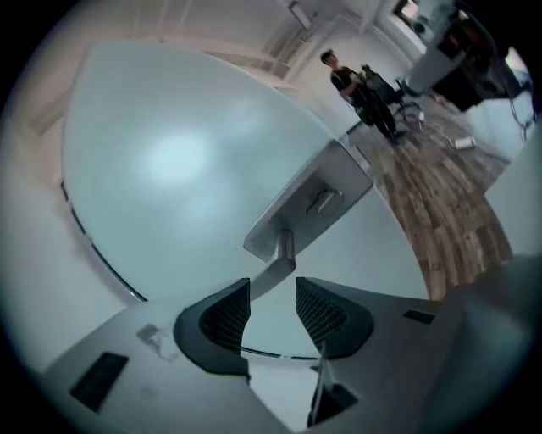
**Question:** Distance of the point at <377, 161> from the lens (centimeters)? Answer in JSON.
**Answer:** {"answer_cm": 154.2}

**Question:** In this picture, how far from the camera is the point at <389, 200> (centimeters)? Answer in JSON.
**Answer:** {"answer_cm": 103.4}

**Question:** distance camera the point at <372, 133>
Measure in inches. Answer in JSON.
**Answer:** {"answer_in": 84.9}

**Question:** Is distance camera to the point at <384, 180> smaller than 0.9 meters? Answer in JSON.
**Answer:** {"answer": false}

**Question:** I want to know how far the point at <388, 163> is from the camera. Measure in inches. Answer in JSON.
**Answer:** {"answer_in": 51.7}

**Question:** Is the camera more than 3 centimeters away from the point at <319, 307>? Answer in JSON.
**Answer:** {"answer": true}

